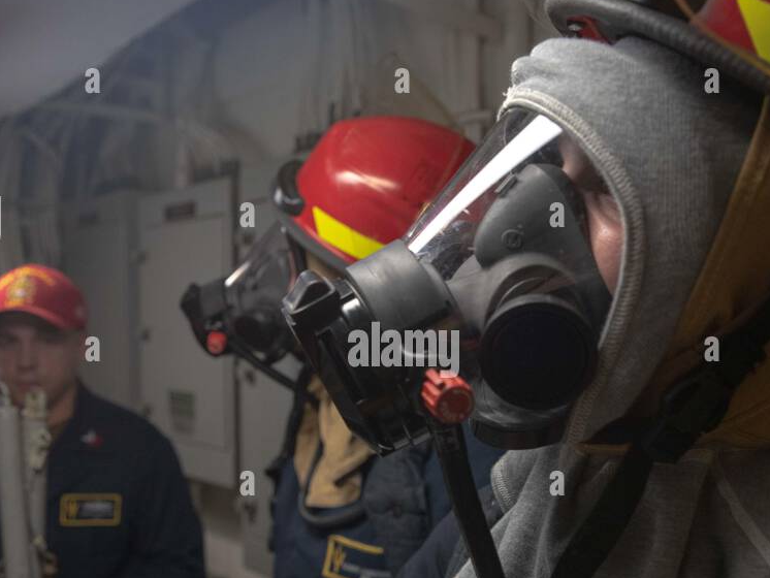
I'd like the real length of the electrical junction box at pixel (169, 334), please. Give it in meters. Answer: approx. 0.80 m
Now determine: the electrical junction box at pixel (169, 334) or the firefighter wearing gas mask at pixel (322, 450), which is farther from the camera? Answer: the electrical junction box
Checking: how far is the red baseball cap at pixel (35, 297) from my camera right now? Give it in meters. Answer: approx. 2.10 m
